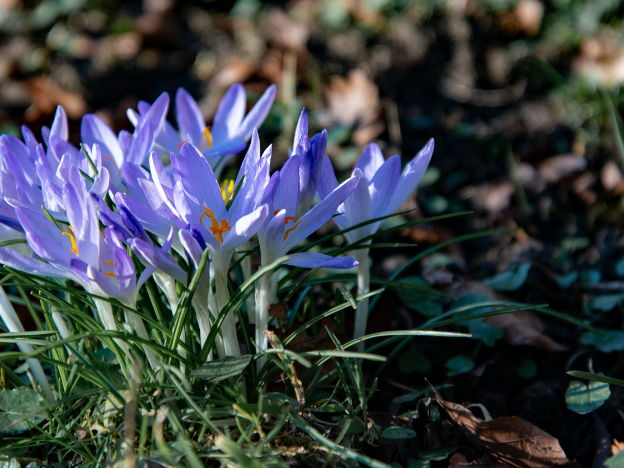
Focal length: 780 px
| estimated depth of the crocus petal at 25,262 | 25cm |
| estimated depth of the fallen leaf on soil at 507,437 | 29cm |
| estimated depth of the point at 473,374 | 34cm |
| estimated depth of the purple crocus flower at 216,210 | 25cm |
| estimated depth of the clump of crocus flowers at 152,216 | 25cm |
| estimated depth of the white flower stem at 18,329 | 29cm |
